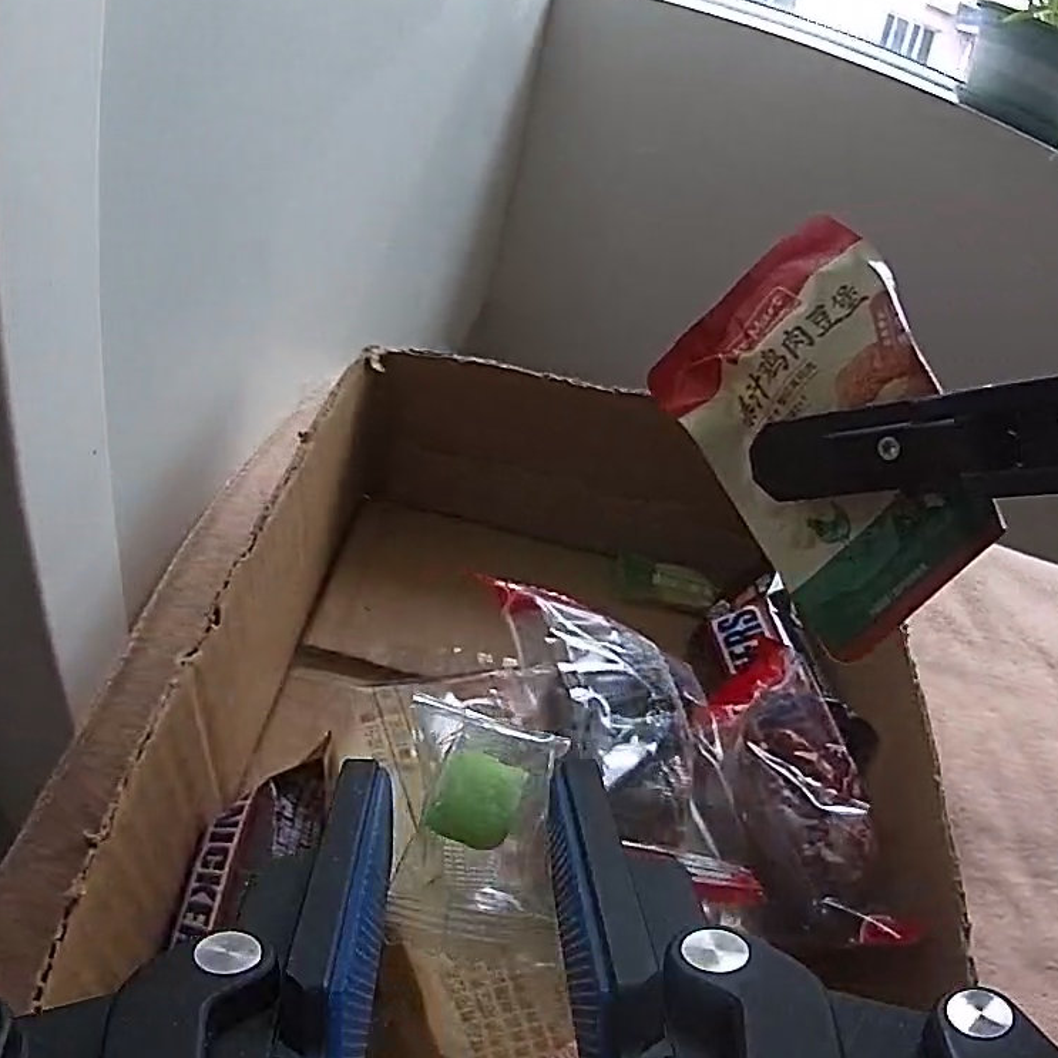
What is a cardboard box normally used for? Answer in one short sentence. It is used for storing or carrying things.
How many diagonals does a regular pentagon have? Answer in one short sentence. A regular pentagon has five diagonals.
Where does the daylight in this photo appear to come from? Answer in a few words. A window at the top right
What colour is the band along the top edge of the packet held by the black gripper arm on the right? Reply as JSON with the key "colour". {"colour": "red"}
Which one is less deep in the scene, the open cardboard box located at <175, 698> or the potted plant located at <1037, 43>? The open cardboard box
